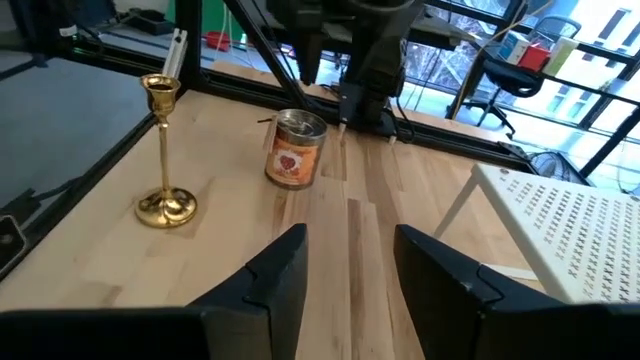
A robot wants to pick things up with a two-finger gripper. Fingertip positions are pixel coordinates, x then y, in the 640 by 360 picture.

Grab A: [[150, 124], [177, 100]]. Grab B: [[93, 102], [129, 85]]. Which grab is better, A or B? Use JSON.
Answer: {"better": "A", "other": "misses"}

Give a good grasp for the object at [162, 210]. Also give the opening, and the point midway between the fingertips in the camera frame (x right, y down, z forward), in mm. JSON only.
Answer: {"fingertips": [[128, 111], [193, 113]], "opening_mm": 55, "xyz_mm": [-157, -65, 307]}

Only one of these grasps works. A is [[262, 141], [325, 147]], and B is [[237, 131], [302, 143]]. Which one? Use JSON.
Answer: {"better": "A", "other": "finger_hits_object"}

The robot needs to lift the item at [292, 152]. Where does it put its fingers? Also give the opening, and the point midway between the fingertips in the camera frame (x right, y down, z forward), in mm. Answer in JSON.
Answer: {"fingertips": [[263, 134], [326, 149]], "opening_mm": 90, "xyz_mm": [-44, -53, 453]}

